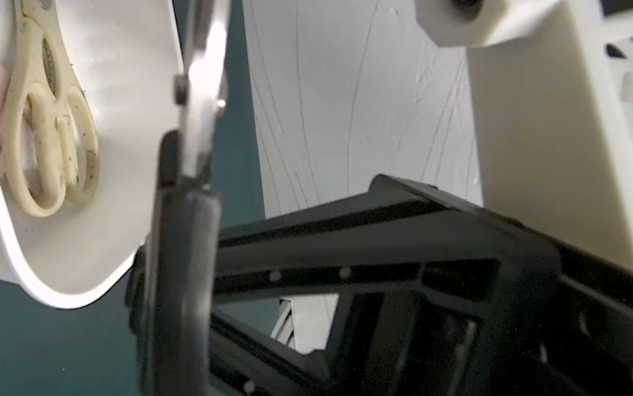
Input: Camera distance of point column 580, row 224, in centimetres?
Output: The camera is 13.8 cm from point column 580, row 224.
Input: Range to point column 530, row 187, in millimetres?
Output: Depth: 149 mm.
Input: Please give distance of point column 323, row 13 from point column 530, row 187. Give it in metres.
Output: They're about 0.497 m apart.
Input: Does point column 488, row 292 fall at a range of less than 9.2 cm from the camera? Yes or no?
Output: no
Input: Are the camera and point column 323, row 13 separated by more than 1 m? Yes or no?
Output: no
